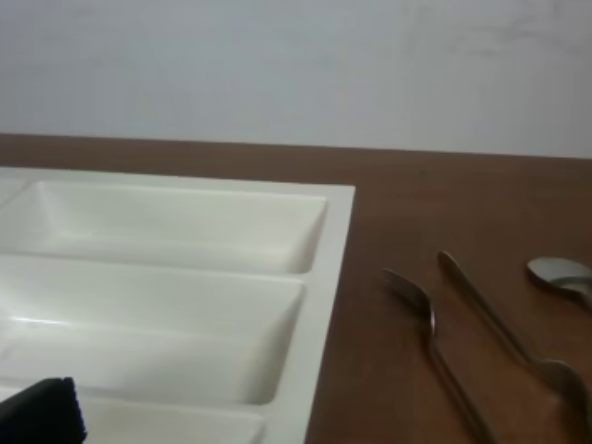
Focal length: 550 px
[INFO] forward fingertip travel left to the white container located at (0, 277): 0.233 m
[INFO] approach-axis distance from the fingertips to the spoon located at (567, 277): 0.274 m
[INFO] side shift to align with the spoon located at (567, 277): Right: 0.171 m
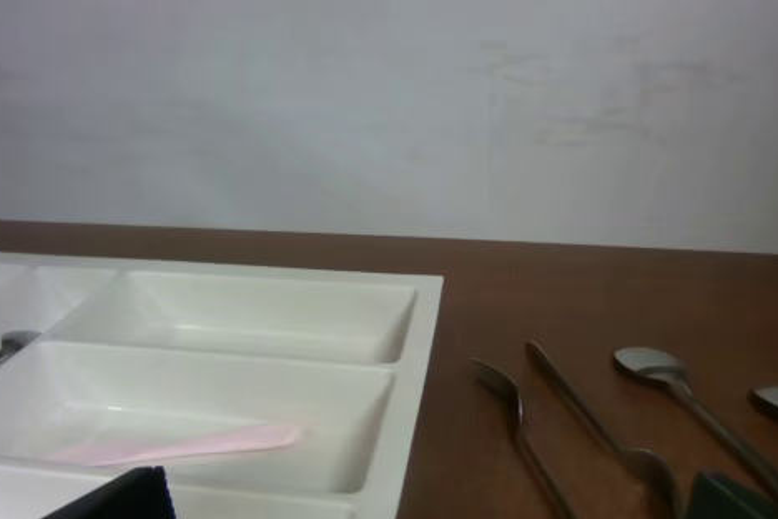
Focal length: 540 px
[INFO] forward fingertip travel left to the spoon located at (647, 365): 0.277 m
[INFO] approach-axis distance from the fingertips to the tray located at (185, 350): 0.229 m
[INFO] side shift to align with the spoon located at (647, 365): Right: 0.167 m
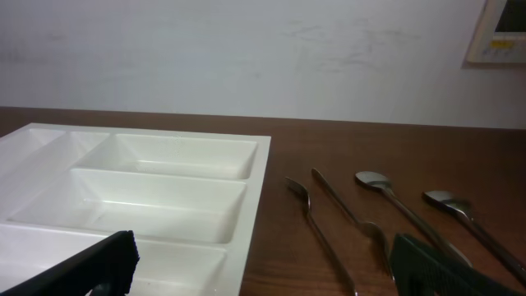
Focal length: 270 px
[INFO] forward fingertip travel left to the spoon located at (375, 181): 0.273 m
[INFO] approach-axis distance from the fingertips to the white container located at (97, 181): 0.233 m
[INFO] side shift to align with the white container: Left: 0.223 m
